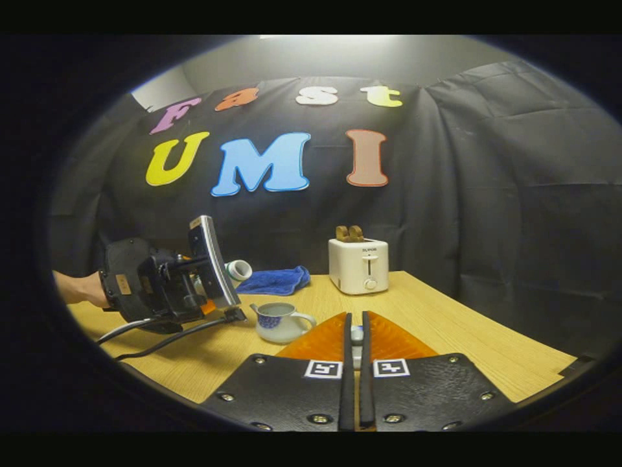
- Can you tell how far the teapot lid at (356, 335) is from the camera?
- 10.4 centimetres
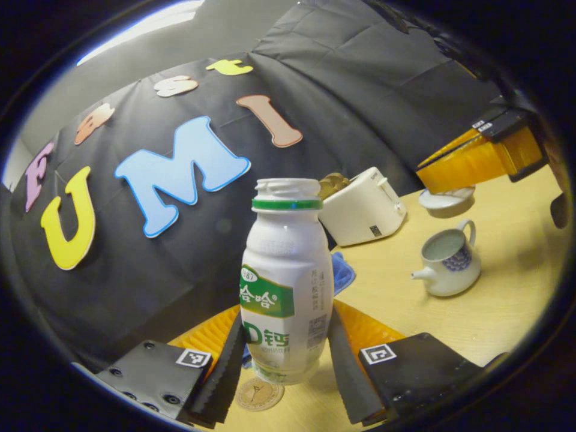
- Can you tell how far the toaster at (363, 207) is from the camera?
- 40.6 centimetres
